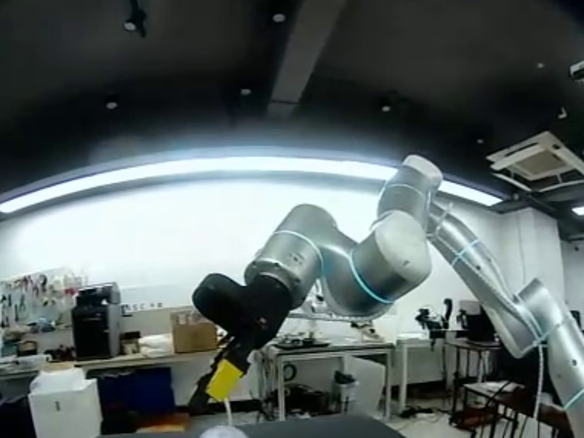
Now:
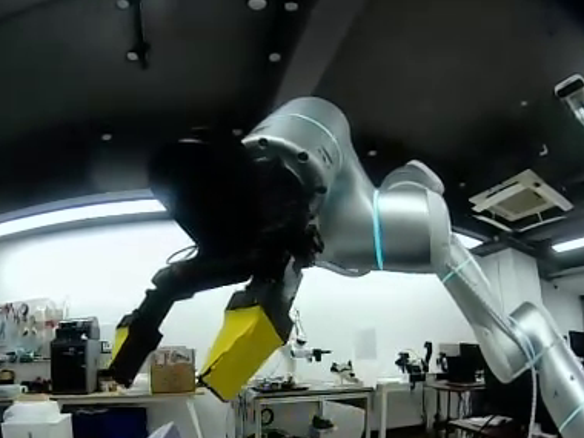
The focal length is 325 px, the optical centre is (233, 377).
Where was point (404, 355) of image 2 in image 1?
[424, 312]
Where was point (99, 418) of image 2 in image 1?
[124, 380]
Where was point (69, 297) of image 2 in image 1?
[88, 263]
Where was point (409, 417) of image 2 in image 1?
[429, 373]
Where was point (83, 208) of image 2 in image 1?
[94, 176]
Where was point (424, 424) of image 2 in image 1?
[445, 381]
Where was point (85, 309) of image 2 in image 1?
[104, 274]
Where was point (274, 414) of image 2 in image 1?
[296, 369]
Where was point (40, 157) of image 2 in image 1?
[45, 131]
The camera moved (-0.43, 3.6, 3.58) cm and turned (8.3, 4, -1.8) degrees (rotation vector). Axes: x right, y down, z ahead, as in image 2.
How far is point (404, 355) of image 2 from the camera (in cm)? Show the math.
In image 1: (424, 312)
Lens distortion: too large to triangulate
Depth: about 282.2 cm
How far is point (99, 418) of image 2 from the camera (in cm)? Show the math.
In image 1: (124, 380)
Lens distortion: too large to triangulate
Depth: about 265.6 cm
